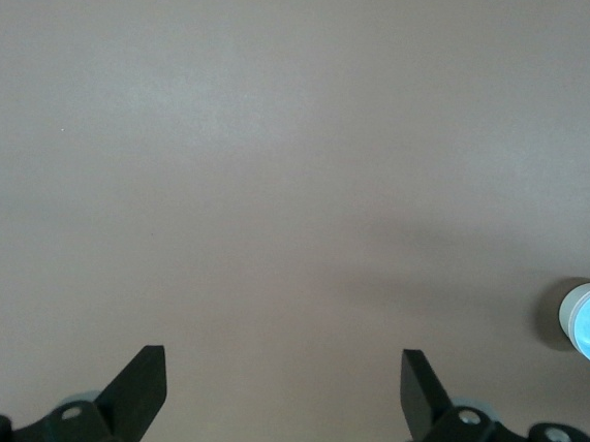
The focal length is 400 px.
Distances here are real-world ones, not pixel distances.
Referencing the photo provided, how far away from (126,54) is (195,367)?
504 mm

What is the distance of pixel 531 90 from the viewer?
57.1 centimetres

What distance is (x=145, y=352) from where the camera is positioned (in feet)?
0.48

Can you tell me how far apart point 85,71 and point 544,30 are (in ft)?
2.23

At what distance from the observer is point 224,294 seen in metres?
0.65

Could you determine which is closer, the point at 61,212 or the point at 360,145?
the point at 360,145

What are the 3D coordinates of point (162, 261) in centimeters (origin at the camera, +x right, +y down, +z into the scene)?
(-21.1, 6.5, 64.6)

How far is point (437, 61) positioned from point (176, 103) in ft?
1.29

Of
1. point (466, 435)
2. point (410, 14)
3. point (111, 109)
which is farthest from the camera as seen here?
point (111, 109)

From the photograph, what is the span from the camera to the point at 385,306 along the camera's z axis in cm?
63.0

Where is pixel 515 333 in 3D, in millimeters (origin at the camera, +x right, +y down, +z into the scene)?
(351, 179, 622)

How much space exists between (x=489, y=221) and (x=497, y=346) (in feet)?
0.67

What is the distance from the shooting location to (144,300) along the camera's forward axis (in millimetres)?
657

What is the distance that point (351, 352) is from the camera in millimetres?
645

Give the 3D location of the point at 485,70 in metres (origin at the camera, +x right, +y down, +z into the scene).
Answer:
(0.278, -0.220, 0.572)

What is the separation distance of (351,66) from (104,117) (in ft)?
1.25

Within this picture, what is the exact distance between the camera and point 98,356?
2.220 ft

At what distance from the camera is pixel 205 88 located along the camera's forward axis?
23.77 inches

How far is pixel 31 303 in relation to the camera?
0.67 meters

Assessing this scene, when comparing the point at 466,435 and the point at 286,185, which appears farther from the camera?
the point at 286,185

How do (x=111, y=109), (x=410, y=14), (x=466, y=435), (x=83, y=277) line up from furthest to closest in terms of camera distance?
(x=83, y=277) → (x=111, y=109) → (x=410, y=14) → (x=466, y=435)

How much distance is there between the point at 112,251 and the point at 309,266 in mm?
317
